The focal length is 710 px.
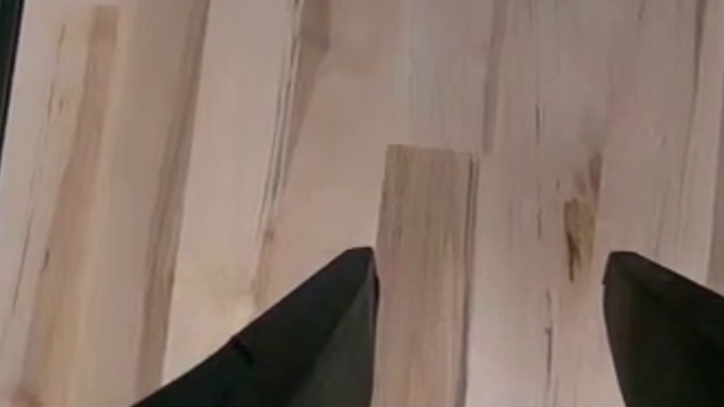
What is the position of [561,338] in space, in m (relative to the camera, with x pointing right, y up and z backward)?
(0.079, -0.053, -0.278)

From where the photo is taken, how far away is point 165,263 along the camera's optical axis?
12.74 inches

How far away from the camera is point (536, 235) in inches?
11.07

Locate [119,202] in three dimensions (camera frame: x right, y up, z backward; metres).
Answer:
(-0.108, 0.001, -0.330)

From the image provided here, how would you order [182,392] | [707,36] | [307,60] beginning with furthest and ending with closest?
[307,60], [707,36], [182,392]

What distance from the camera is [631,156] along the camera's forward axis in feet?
0.891

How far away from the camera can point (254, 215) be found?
0.313 metres

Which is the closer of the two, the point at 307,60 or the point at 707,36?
the point at 707,36

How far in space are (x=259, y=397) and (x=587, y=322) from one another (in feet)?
0.766

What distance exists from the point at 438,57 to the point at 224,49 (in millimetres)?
97

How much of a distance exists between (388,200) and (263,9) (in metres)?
0.102

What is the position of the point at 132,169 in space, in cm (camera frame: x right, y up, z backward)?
(-10.2, 1.6, -32.9)

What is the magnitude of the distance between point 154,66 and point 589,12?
0.193m

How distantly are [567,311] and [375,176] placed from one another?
9.6 cm

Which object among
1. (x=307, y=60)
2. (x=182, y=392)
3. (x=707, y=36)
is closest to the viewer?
(x=182, y=392)

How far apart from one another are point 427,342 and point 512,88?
0.109m

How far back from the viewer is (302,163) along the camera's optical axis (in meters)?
0.307

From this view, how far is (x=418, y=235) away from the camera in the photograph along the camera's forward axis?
0.964 ft

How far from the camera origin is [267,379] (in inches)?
2.72

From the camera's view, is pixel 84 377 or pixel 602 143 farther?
pixel 84 377

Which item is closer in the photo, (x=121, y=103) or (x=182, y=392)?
(x=182, y=392)

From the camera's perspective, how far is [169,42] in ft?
1.067

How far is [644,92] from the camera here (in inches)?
10.66
